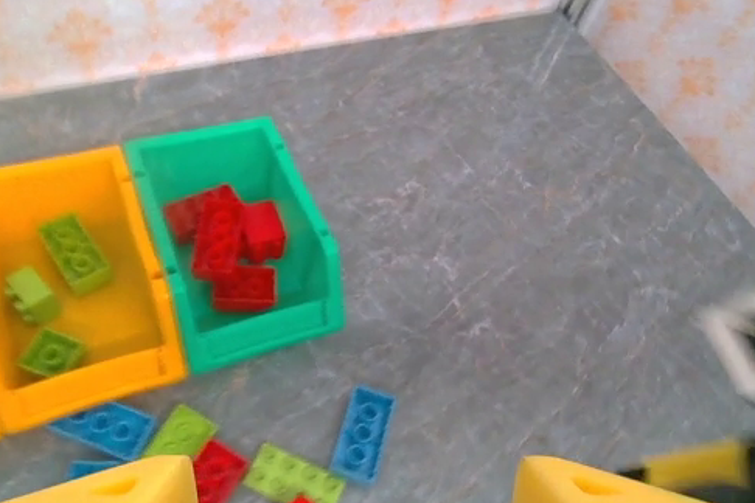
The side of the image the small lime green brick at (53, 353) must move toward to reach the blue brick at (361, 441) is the right.
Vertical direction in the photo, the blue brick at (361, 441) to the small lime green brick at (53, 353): up.
